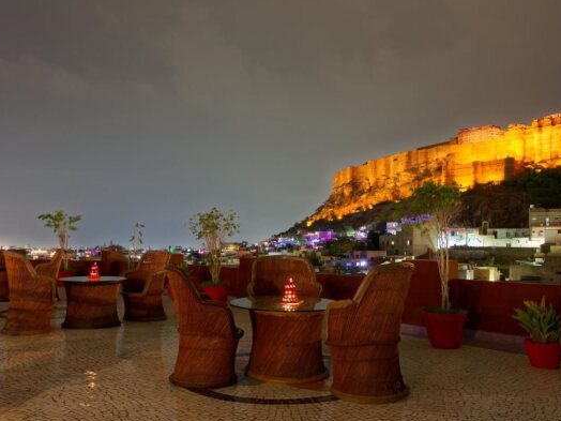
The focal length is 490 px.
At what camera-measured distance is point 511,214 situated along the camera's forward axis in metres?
56.0

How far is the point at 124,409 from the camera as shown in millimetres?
3283

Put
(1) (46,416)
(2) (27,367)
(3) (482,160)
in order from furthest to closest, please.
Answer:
(3) (482,160) → (2) (27,367) → (1) (46,416)

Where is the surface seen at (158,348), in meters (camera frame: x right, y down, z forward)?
(-1.33, 1.52, 5.34)

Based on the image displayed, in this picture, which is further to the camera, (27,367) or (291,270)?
(291,270)

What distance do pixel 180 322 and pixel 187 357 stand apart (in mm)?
287

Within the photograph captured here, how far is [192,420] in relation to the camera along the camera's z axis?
10.3 ft

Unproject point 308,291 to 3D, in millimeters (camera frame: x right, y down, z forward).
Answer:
(329, 948, 5687)

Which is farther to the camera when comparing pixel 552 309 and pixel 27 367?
pixel 552 309

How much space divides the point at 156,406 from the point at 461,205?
5.58 m

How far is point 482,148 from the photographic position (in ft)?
240

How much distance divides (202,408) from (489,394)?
221cm

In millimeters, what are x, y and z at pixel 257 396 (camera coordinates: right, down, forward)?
(-175, 1411, 3695)

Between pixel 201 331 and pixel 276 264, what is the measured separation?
6.43 ft

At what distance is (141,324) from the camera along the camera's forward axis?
7.12 m

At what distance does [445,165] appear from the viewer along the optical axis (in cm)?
7535

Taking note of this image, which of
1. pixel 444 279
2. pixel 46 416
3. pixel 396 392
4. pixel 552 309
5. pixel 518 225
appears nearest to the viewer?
pixel 46 416

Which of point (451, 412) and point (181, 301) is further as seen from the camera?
point (181, 301)

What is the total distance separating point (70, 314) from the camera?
6640 millimetres

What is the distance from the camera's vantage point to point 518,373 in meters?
4.49

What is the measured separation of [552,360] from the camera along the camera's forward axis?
4.63m

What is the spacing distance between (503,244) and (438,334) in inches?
1821

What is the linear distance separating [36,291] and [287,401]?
4.03 metres
